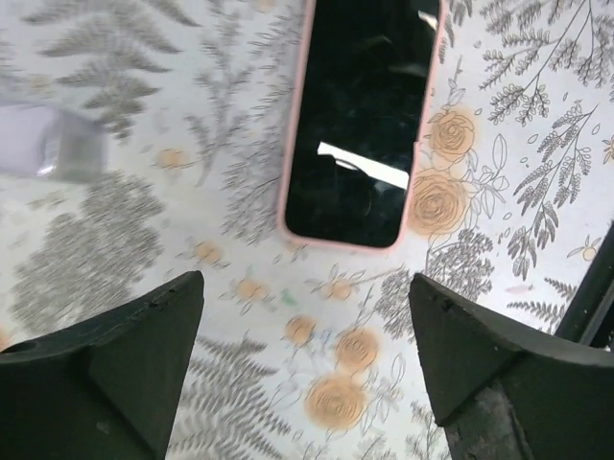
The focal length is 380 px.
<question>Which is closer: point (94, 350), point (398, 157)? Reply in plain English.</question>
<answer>That would be point (94, 350).</answer>
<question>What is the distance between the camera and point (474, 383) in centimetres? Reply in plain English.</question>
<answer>Its depth is about 9.1 cm.</answer>
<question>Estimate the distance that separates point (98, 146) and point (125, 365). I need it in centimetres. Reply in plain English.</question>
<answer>Just about 17.7 cm.</answer>
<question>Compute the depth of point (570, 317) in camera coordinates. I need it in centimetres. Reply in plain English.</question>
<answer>Somewhere near 24.0 cm.</answer>
